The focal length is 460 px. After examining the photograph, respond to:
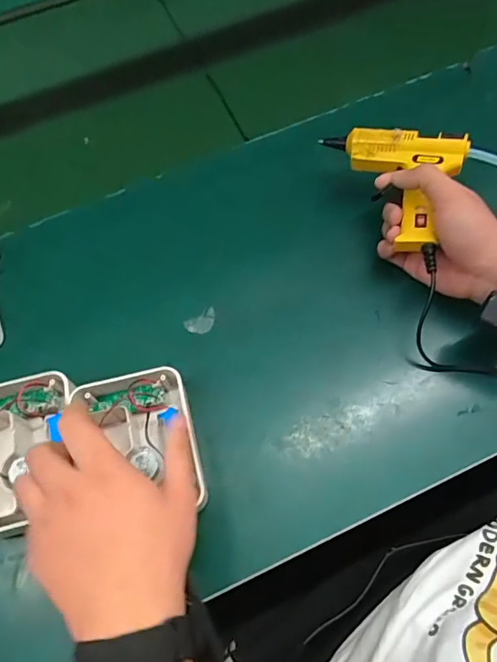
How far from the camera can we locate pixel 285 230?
0.525m

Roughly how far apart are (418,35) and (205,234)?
661 millimetres

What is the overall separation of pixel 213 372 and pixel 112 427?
0.146 meters

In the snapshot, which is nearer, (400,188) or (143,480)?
(143,480)

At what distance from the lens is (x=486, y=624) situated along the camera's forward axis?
0.339 meters

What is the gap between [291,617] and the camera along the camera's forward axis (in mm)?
481

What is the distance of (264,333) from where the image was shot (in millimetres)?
534

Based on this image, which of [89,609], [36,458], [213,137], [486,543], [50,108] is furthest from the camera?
[213,137]

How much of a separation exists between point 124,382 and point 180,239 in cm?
18.7

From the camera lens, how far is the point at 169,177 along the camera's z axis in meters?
0.538

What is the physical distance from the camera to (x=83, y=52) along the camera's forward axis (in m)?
0.813

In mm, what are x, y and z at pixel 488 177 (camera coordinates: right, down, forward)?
(245, -156, 469)

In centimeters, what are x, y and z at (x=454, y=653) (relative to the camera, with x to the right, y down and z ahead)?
(16.2, 25.3, 33.3)

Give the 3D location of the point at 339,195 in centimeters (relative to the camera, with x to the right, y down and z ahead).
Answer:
(10.0, -14.7, 50.7)

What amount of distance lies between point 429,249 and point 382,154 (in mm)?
114

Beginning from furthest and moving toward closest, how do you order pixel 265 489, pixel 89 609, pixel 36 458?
pixel 265 489 > pixel 36 458 > pixel 89 609

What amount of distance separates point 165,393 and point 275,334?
157mm

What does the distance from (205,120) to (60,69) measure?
30.3cm

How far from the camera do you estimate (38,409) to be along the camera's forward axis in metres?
0.423

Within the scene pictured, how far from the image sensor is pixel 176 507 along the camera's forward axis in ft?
1.005

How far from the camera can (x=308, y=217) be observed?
0.518 meters

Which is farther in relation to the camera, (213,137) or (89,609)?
(213,137)

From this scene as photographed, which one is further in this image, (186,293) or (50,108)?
(50,108)
